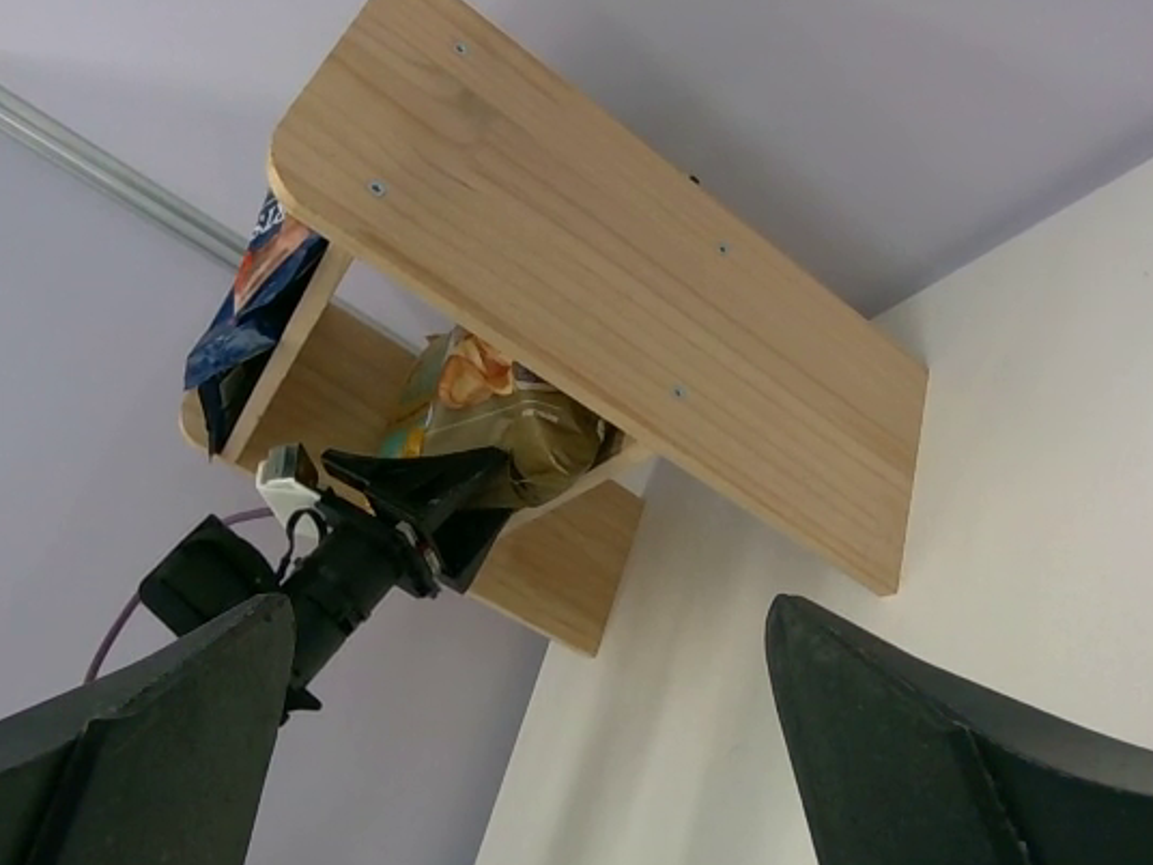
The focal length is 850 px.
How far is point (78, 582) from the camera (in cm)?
82.7
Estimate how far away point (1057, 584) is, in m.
0.468
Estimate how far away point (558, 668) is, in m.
0.953
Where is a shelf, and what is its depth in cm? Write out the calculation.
Position in the image: (592, 239)
Opposite edges: (320, 68), (914, 464)
Size in pixels = √((914 − 320)² + (464 − 68)²) = 714 px
Actual size ≈ 47.4 cm
Depth = focal length × actual size ÷ size in pixels = 850 × 47.4 ÷ 714 = 56.4 cm
